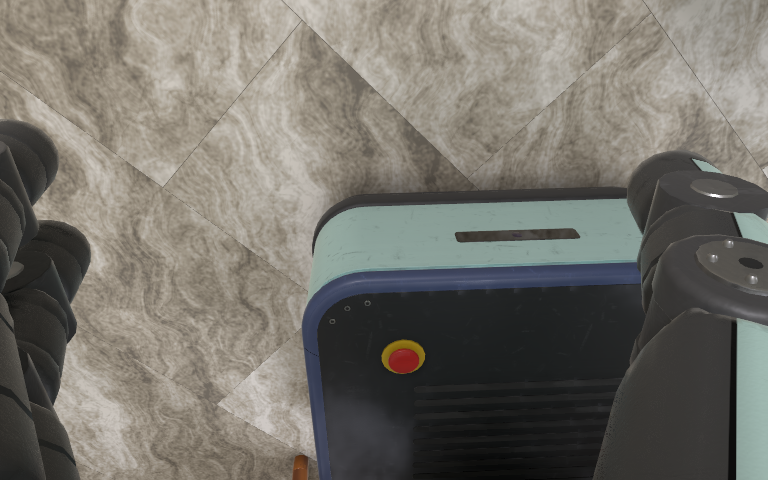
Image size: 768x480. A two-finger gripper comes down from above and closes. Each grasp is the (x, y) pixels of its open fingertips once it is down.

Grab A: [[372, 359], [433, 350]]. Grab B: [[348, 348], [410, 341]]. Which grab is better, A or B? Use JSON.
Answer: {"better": "A", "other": "slips"}

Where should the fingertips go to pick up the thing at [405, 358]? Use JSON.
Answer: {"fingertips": [[378, 359], [427, 354]]}

